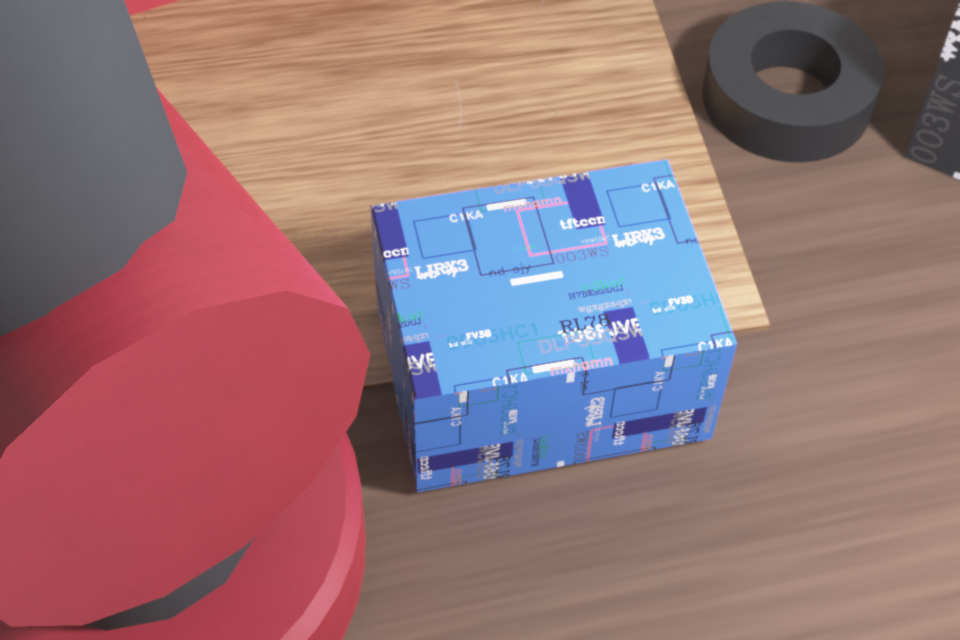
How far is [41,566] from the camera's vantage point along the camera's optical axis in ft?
1.052

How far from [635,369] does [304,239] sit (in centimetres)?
14.0

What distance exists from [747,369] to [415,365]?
12.4 cm

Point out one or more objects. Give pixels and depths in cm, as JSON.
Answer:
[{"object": "box", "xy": [548, 323], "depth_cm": 44.2}]

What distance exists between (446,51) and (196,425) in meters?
0.287

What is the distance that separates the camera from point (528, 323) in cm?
44.2

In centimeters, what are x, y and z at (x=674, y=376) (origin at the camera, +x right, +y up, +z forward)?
(5.6, -1.6, 44.7)

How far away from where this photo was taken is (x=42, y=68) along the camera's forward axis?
25.3 cm

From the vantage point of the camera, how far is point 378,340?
50.2 centimetres

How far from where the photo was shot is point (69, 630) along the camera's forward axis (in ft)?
1.330

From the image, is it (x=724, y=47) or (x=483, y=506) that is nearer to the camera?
(x=483, y=506)

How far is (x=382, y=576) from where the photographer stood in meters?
0.457

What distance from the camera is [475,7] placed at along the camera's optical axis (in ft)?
1.939

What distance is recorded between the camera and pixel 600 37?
583 millimetres

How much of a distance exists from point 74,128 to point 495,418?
201 millimetres

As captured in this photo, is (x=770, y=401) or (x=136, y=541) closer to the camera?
(x=136, y=541)

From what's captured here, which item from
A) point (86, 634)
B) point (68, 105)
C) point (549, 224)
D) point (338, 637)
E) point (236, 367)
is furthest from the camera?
point (549, 224)

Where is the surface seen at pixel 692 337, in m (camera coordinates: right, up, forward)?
(0.060, -0.005, 0.440)
